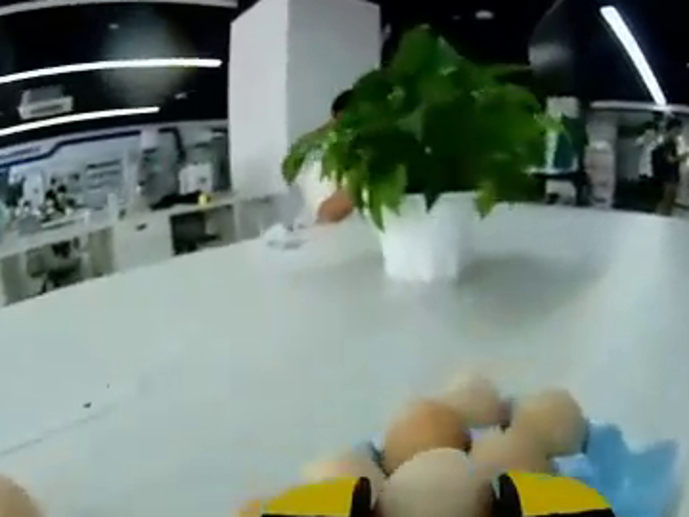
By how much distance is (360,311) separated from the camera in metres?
0.484

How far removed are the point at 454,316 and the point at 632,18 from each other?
4.640 metres

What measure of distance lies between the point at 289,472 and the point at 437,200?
0.400 m

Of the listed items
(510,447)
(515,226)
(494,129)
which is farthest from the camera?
(515,226)

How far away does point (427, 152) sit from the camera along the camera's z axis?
1.578 ft

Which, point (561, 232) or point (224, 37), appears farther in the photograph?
point (224, 37)

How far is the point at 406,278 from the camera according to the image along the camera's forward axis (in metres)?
0.602

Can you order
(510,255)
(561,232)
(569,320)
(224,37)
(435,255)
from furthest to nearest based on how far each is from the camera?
(224,37) > (561,232) > (510,255) > (435,255) > (569,320)

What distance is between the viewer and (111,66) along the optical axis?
12.804 ft

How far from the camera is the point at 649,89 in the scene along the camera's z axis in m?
4.448

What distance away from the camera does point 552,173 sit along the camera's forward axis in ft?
4.707

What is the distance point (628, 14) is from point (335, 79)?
3.133m

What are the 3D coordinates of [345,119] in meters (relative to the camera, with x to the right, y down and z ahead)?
(-0.004, -0.189, 0.535)

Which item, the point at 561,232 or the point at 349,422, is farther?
the point at 561,232

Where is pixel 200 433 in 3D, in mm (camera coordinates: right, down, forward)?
(-110, 122, 263)

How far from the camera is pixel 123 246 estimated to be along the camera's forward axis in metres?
2.311

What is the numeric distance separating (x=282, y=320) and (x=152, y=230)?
227.3 centimetres

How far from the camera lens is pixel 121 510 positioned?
0.603ft

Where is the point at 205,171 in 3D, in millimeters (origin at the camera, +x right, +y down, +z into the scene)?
(-1233, -758, 3365)

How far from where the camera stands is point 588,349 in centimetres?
32.5

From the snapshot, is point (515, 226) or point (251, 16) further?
point (251, 16)

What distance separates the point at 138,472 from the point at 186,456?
3.8 centimetres

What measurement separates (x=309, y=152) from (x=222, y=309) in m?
0.263
